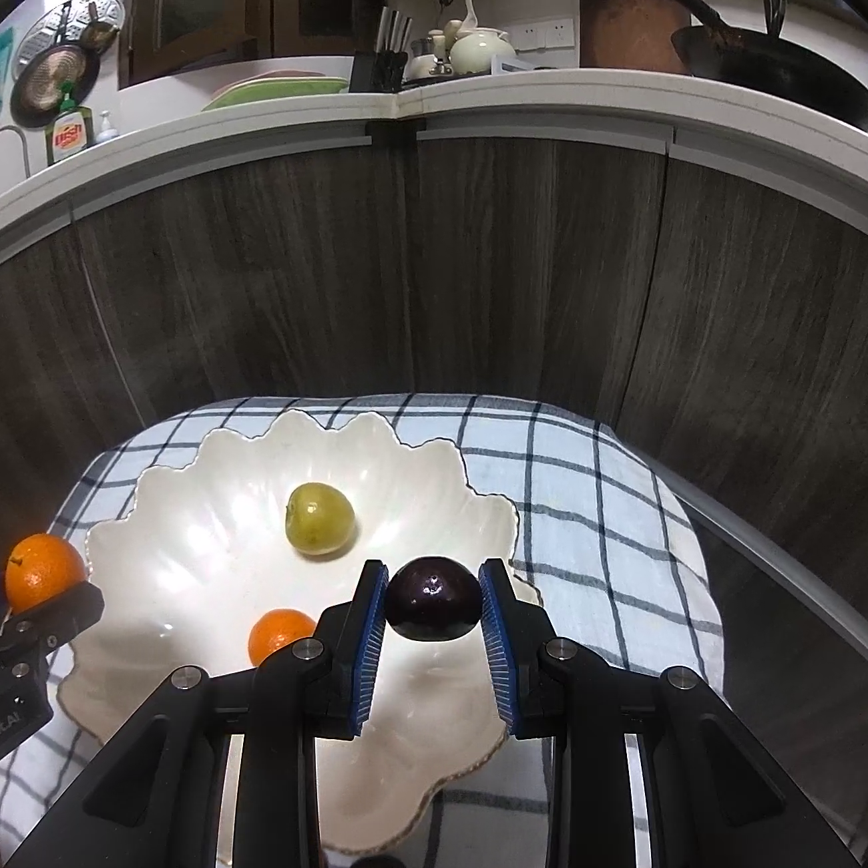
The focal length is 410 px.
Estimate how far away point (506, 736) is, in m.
0.130
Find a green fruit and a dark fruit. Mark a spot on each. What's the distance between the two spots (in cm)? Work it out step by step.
Green fruit: at (320, 519), depth ≈ 25.0 cm
Dark fruit: at (432, 601), depth ≈ 10.7 cm
Gap in the image plane ≈ 7.0 cm
Depth gap = 25.0 - 10.7 = 14.3 cm
Straight-line distance = √(gap in the image plane² + depth gap²) = √(7.0² + 14.3²) = 15.9 cm
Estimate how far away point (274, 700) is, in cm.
6.2
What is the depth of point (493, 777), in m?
0.166
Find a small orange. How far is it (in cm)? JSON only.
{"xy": [280, 628], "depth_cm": 18.9}
